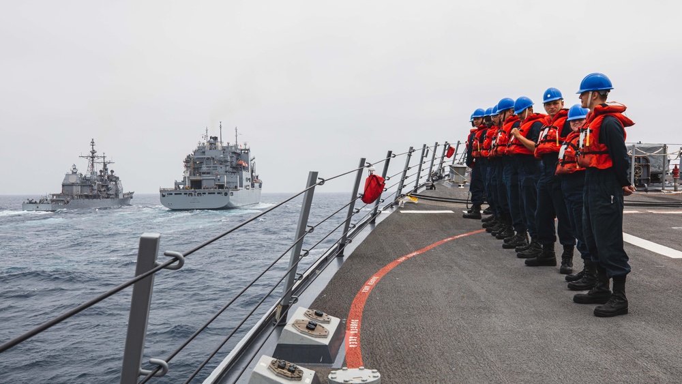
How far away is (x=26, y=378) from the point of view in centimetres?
1075

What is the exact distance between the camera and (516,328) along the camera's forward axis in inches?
149

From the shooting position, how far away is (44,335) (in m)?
14.3

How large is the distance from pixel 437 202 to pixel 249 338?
384 inches

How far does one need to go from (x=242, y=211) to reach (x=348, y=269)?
210ft

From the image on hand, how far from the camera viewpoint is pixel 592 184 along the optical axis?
4.28 meters

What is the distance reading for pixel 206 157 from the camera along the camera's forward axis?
74562 millimetres

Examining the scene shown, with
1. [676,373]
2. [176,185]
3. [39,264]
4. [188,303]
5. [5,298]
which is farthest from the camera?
[176,185]

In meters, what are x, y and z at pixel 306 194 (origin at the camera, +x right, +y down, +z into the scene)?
(-0.27, 0.02, 3.89)

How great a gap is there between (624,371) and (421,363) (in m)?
1.20

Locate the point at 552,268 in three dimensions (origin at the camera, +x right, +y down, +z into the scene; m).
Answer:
(2.54, 0.92, 5.96)

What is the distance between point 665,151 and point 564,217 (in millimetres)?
13192

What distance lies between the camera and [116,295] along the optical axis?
65.3 feet

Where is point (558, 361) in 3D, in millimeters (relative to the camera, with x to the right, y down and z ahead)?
(1386, 1079, 3162)

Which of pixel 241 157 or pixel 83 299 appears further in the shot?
pixel 241 157

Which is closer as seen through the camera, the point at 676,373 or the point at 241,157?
the point at 676,373

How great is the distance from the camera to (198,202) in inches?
2672

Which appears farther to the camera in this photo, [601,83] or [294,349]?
[601,83]

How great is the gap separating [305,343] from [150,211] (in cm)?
7709

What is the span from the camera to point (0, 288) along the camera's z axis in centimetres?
2170

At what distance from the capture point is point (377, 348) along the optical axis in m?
3.39

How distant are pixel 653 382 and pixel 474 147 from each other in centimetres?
691

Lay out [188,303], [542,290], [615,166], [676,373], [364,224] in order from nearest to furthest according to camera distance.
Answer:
[676,373], [615,166], [542,290], [364,224], [188,303]
